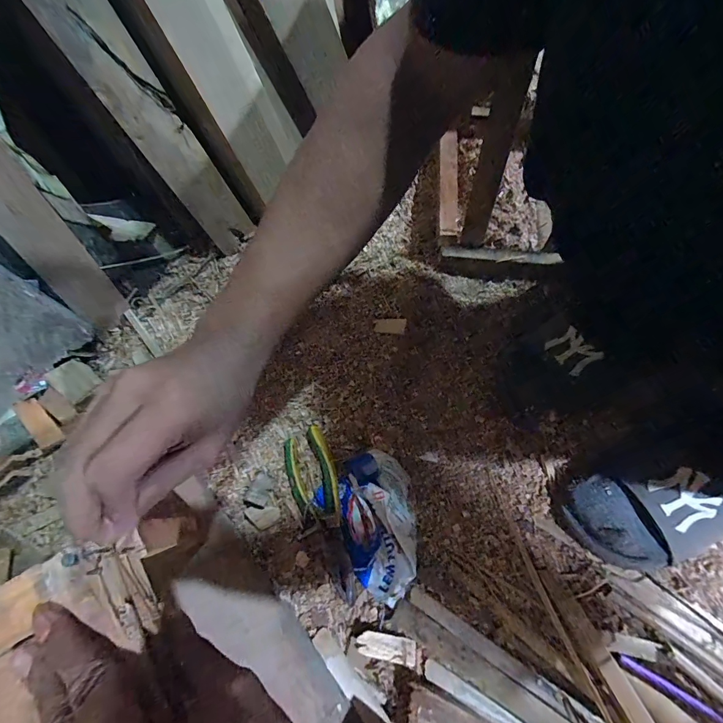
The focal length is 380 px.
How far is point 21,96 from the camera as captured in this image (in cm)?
39.9

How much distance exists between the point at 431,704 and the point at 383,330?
36.3 centimetres

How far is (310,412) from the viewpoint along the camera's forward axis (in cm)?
44.6

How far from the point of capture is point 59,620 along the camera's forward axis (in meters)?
0.18

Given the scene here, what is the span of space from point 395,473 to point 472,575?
124 millimetres

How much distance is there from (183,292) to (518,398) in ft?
1.49

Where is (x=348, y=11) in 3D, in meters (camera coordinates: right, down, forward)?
(-0.021, -0.553, 0.600)

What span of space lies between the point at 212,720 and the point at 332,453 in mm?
264

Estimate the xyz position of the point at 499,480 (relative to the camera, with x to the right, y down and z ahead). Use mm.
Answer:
(151, 130, 409)

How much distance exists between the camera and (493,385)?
46.0 centimetres

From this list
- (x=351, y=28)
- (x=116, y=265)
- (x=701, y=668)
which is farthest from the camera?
(x=351, y=28)

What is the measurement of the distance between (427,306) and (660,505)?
31.6cm

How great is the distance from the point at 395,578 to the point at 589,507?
0.21 metres

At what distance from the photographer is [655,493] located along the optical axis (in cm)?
36.6

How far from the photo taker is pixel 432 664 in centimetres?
34.8

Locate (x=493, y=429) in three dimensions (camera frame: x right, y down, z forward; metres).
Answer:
(0.153, 0.079, 0.435)

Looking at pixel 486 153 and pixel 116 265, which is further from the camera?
pixel 116 265

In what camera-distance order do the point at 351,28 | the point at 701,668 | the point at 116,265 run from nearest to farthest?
1. the point at 701,668
2. the point at 116,265
3. the point at 351,28

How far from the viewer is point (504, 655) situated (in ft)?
1.13

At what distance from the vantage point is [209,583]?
35.6cm

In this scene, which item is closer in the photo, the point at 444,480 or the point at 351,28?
the point at 444,480

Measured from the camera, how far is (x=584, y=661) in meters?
0.35
